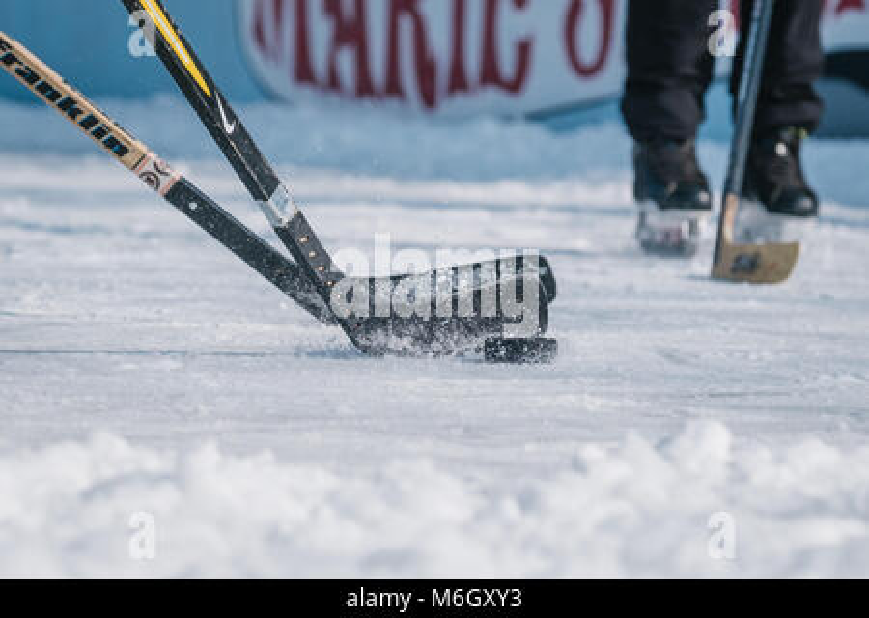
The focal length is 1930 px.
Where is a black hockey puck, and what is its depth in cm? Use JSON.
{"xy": [520, 350], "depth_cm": 210.9}
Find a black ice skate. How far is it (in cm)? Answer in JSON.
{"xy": [775, 192], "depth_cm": 278.4}
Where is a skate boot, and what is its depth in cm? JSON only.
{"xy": [671, 197], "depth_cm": 282.3}
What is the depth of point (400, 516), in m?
1.70
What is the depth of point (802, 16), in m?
2.81
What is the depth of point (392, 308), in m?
2.09
